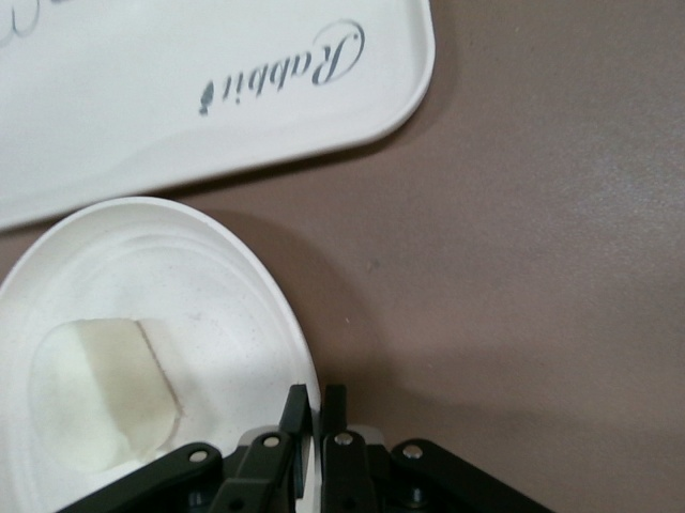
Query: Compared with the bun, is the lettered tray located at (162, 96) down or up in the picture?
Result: Up.
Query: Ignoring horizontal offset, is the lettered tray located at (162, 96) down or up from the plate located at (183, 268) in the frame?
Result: Up.
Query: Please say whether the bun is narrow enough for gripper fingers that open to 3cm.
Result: No.
